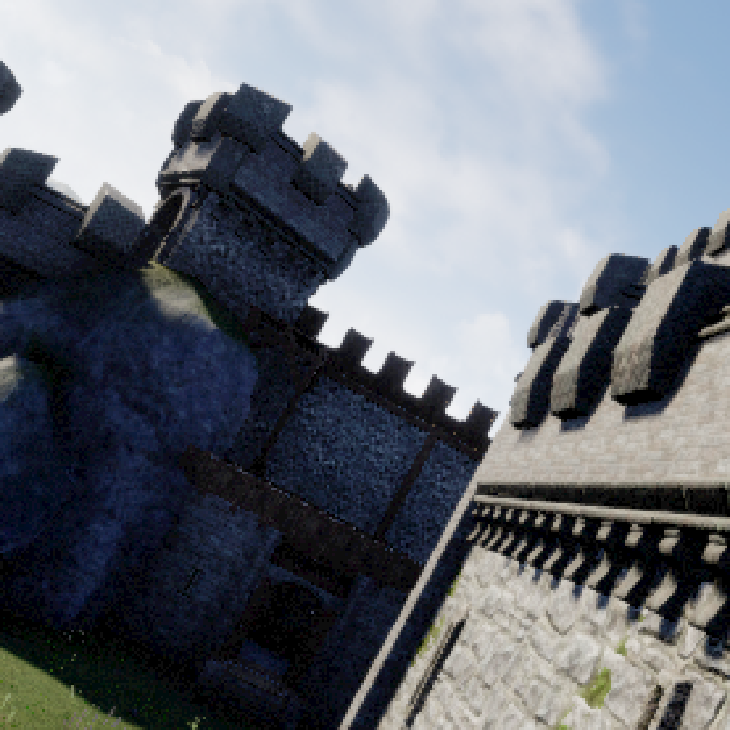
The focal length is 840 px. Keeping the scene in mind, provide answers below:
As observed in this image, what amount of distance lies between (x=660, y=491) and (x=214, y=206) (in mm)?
24410

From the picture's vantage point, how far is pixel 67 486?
2428cm

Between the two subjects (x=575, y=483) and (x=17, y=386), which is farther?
(x=17, y=386)

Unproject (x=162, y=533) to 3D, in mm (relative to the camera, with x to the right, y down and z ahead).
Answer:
(-5736, 5048, 25480)

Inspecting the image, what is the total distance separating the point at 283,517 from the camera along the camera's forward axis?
26.1 metres

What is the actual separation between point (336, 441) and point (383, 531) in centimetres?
399

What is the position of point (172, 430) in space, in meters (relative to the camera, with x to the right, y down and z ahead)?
(-5.51, 2.10, 26.25)

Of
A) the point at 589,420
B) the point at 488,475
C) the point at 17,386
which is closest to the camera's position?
the point at 589,420

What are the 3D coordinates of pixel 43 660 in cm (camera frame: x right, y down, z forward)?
(-728, 694, 2034)

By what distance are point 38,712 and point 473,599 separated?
8891 mm

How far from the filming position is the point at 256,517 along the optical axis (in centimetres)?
2609

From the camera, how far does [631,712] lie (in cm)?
773

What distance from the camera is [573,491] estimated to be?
1184cm

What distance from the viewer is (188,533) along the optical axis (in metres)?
25.9

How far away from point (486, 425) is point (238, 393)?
11458 mm

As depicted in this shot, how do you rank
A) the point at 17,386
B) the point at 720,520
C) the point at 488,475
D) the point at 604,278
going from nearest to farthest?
the point at 720,520
the point at 488,475
the point at 17,386
the point at 604,278

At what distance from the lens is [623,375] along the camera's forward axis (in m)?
11.2

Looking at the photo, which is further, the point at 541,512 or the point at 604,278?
the point at 604,278

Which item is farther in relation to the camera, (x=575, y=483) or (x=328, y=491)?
(x=328, y=491)

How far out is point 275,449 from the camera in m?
33.3

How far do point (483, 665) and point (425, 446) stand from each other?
20.7 meters

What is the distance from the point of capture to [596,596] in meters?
10.2

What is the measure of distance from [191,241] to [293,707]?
15851mm
